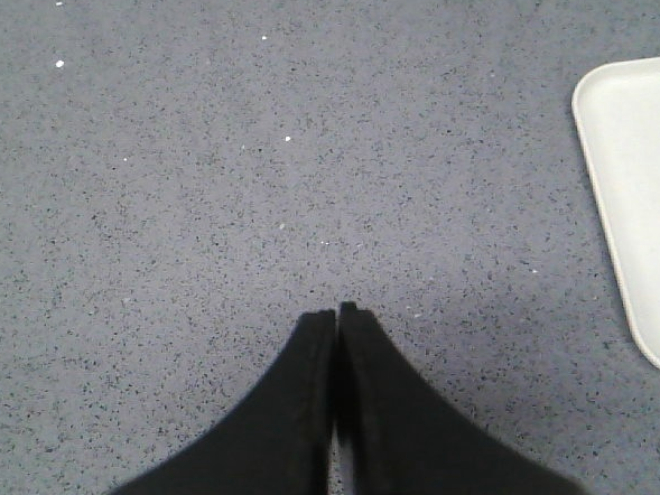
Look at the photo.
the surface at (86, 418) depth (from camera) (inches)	14.4
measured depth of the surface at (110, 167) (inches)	17.3
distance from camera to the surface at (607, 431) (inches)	12.3
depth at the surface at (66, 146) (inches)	18.0
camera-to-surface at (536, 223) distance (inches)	14.3
